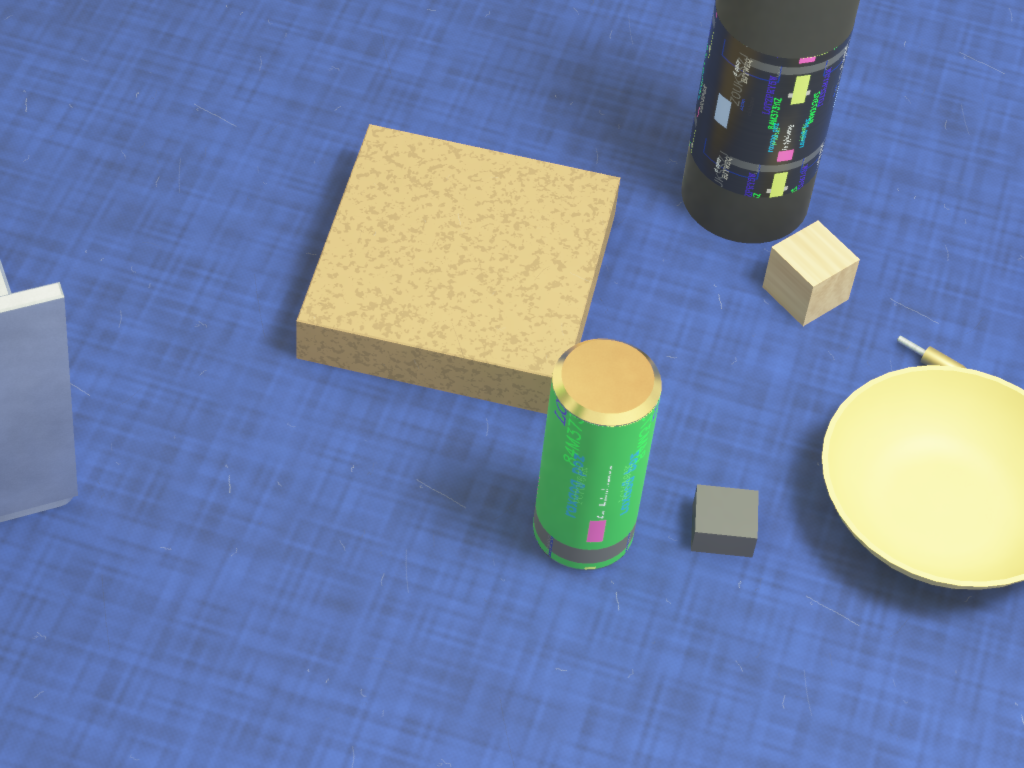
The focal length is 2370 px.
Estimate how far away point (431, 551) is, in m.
1.231
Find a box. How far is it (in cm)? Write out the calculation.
Location: (457, 268)
Edges: (327, 238), (591, 297)
Size in the image = sqrt((591 - 327)^2 + (297 - 238)^2) = 271 px
True size: about 15.0 cm
Distance from the camera = focal length * true size / size in the image = 2370 * 15.0 / 271 = 131.2 cm
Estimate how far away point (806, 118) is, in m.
1.300
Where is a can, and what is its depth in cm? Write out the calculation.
Location: (595, 452)
Edges: (543, 447), (647, 461)
Size in the image = sqrt((647 - 543)^2 + (461 - 447)^2) = 105 px
True size: about 5.2 cm
Distance from the camera = focal length * true size / size in the image = 2370 * 5.2 / 105 = 117.4 cm
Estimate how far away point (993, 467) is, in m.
1.282
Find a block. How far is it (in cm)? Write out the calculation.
Location: (724, 521)
Edges: (692, 517), (757, 524)
Size in the image = sqrt((757 - 692)^2 + (524 - 517)^2) = 65 px
True size: about 3.4 cm
Distance from the camera = focal length * true size / size in the image = 2370 * 3.4 / 65 = 124.0 cm
